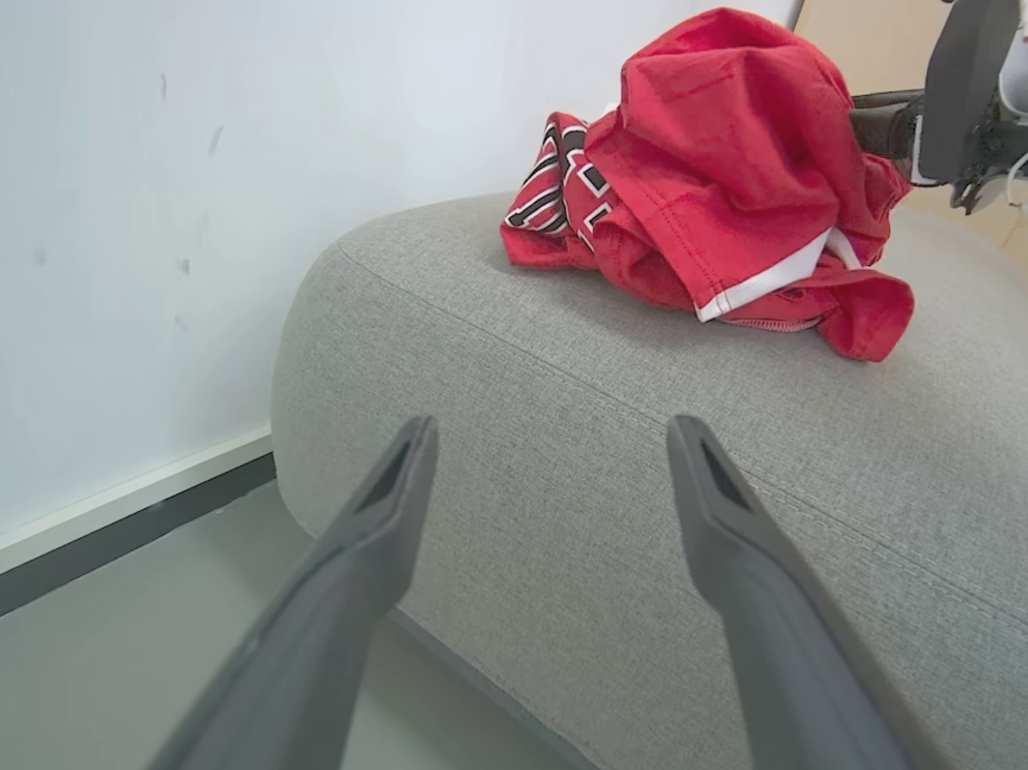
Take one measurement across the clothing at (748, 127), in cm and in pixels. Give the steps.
Physical span ~ 16.4 cm
Opposite edges: (694, 312), (779, 26)
Apparent span = sqrt((779 - 694)**2 + (312 - 26)**2) = 298 px
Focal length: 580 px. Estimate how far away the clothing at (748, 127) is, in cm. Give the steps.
Distance from the camera = focal length * physical span / apparent span = 580 * 16.4 / 298 = 31.9 cm
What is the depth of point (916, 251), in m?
0.585
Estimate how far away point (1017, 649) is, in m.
0.234
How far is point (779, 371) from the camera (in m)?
0.310
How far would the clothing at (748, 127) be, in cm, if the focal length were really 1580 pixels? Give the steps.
Distance from the camera = focal length * physical span / apparent span = 1580 * 16.4 / 298 = 87.0 cm
